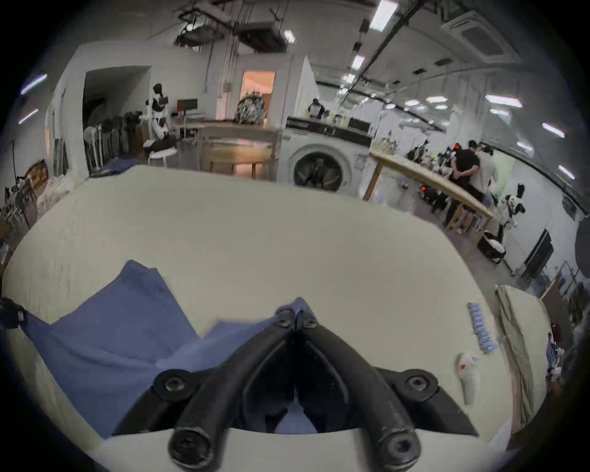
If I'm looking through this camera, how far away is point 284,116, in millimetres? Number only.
4929

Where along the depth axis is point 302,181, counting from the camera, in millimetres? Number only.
1272

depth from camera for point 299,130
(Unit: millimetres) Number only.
996

